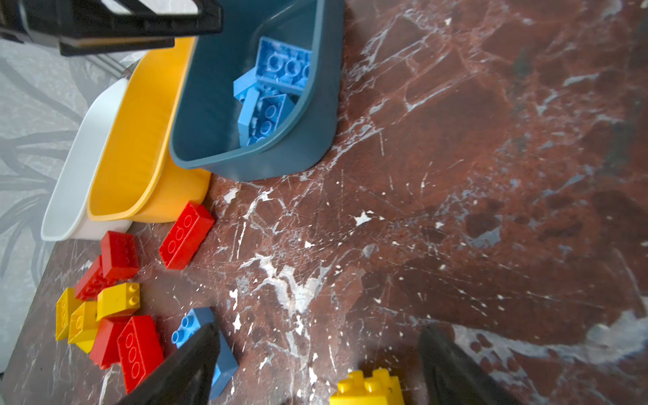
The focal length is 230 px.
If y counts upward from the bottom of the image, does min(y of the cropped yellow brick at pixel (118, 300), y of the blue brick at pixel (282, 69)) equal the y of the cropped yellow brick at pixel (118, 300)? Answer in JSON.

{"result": "yes"}

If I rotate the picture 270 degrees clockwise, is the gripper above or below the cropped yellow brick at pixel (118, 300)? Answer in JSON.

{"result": "above"}

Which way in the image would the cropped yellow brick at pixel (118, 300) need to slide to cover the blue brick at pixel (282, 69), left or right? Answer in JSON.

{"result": "right"}

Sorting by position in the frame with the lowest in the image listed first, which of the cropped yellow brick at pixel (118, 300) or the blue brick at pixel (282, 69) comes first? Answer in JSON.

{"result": "the cropped yellow brick"}

